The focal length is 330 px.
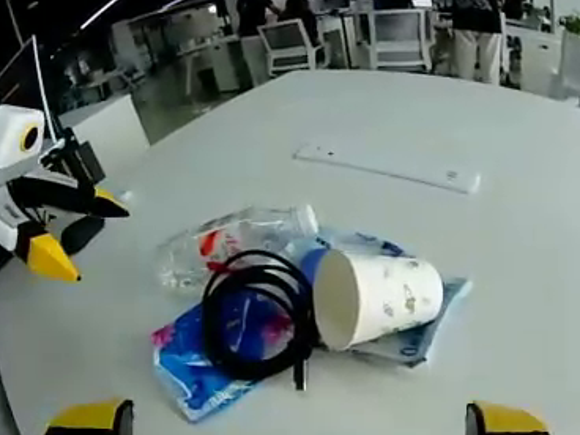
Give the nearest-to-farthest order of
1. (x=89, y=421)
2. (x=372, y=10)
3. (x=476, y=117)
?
(x=89, y=421) → (x=476, y=117) → (x=372, y=10)

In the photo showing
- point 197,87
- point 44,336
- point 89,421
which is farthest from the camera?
point 197,87

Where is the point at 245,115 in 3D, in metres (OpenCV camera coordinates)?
(-0.112, -0.258, 0.808)

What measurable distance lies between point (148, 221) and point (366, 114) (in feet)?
1.54

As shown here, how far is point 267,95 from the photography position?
3.029ft

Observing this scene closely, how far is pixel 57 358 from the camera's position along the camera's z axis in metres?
0.30

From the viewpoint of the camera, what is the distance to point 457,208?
371 millimetres

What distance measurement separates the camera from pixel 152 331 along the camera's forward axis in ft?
1.02

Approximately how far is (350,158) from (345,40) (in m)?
3.45

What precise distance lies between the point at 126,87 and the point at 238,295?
5439mm

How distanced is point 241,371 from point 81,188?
24.9 centimetres

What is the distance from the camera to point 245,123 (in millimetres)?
755

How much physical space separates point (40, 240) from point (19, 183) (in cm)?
10.6

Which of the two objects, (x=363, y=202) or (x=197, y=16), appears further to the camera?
(x=197, y=16)

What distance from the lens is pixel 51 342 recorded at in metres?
0.32

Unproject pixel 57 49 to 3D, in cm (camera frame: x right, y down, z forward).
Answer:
(-343.9, -267.2, 362.5)

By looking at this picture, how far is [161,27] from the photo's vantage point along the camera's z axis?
4493mm

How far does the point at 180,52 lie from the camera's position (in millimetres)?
4763

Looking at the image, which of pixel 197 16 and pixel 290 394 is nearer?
pixel 290 394

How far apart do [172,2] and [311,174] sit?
5567 mm

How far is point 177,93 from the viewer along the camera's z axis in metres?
4.69

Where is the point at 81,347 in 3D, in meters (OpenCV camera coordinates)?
(-0.244, 0.142, 0.308)

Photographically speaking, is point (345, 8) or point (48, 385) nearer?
point (48, 385)
